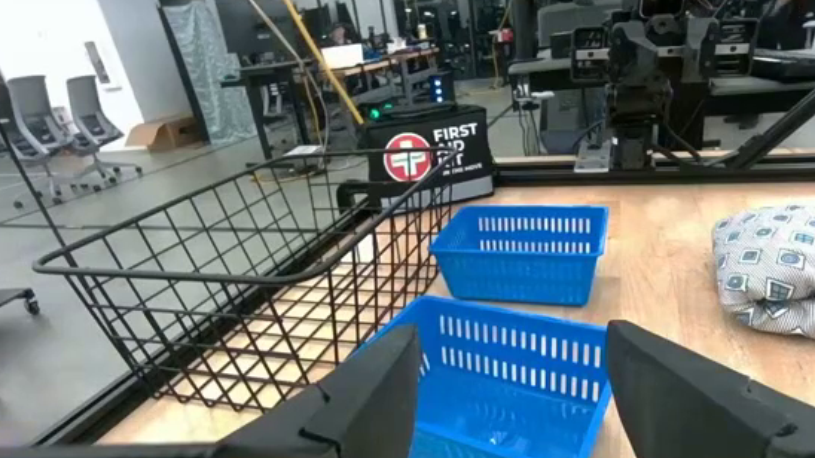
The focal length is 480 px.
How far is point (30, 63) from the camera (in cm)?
336.6
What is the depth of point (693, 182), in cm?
66.7
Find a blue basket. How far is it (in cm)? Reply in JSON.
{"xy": [516, 253], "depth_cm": 39.8}
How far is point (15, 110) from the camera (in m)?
3.066
